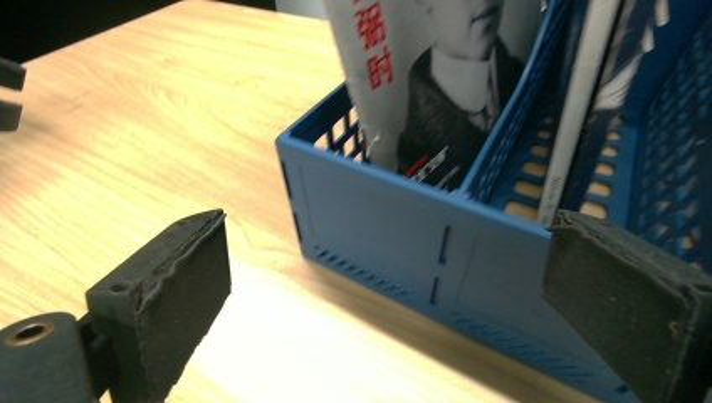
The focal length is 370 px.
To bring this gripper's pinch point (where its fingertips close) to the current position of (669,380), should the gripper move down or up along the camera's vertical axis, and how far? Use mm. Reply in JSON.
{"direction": "down", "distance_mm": 23}

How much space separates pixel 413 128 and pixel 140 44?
445 millimetres

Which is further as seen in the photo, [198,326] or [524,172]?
[524,172]

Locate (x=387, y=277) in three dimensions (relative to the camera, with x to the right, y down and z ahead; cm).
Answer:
(1.7, 4.0, 18.9)

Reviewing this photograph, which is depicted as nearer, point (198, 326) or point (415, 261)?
point (198, 326)

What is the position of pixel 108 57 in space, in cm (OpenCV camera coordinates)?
(-30.7, -17.9, 45.1)

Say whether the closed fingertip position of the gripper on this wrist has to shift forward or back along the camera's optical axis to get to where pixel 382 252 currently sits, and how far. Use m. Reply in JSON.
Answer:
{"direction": "forward", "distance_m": 0.064}

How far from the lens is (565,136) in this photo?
144mm

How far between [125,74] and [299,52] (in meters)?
0.202

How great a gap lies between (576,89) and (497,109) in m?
0.140

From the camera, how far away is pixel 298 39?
18.08 inches

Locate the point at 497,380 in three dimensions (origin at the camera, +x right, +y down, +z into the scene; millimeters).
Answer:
(67, 85, 171)

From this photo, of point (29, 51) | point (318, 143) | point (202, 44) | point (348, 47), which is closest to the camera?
point (348, 47)

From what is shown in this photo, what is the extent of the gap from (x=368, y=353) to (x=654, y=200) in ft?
0.573

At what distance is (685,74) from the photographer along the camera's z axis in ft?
0.784

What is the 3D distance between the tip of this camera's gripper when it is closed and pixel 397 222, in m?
0.044

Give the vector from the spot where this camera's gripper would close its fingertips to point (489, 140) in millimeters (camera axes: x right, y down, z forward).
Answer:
(48, -32, 41)

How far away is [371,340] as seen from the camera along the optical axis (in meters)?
0.188

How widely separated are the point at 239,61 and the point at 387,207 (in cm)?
35.2

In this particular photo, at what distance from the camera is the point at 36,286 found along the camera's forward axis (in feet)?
0.725

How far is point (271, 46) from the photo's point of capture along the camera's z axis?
0.450 metres

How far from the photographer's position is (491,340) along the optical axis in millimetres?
176

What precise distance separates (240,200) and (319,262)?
0.084 m

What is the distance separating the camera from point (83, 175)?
29.3 centimetres

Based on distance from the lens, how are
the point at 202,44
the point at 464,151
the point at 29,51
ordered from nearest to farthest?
the point at 464,151
the point at 202,44
the point at 29,51

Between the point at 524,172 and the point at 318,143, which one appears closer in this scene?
the point at 524,172

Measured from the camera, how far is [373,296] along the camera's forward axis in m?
0.205
